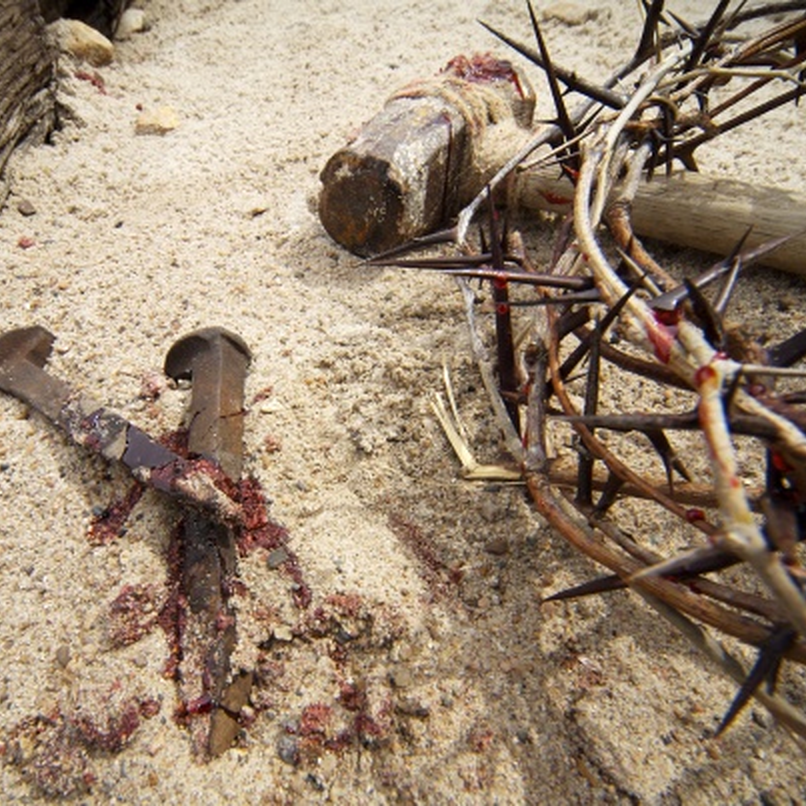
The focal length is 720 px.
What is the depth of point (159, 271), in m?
0.36
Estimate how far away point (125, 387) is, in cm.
30.5
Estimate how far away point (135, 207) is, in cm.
39.8
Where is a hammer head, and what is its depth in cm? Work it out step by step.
Pixel: (425, 155)
Edges: (331, 235), (517, 75)
Size in the image = √((517 - 331)² + (235 - 75)²) = 245 px
Actual size ≈ 11.5 cm
Distance = focal length × actual size / size in the image = 720 × 11.5 / 245 = 33.8 cm
